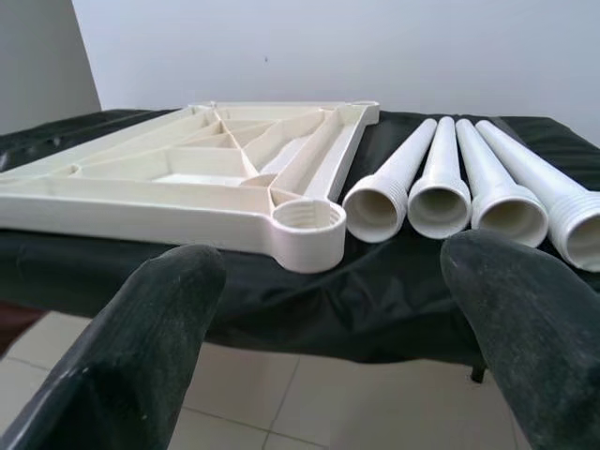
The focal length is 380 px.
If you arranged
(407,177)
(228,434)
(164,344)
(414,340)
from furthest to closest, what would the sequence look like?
(228,434) > (407,177) > (414,340) > (164,344)

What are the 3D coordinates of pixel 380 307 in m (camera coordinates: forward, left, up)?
(0.244, -0.051, -0.056)

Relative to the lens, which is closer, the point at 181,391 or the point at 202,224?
the point at 181,391

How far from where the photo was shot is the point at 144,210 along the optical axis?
11.41 inches

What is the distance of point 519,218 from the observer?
0.27m

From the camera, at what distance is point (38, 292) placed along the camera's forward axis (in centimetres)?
31.5

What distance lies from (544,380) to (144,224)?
285 mm

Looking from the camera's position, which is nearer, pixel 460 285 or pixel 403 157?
pixel 460 285

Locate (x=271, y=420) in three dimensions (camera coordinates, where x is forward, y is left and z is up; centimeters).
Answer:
(92.9, 7.3, -49.2)

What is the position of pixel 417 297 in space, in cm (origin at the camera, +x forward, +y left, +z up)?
(24.7, -7.6, -5.0)

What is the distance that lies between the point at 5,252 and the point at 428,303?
1.099ft

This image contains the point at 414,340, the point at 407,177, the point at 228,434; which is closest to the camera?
the point at 414,340

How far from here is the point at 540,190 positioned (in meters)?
0.29

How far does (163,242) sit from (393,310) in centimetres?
18.2

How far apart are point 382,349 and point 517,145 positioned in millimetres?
278

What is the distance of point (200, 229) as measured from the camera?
284 mm

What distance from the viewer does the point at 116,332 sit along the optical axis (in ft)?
0.20

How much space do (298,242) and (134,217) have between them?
5.39 inches

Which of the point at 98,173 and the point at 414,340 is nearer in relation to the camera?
the point at 414,340

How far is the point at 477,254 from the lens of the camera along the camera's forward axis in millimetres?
85

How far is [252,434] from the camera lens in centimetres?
89.9

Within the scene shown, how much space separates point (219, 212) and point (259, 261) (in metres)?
0.04

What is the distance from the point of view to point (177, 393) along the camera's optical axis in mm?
73
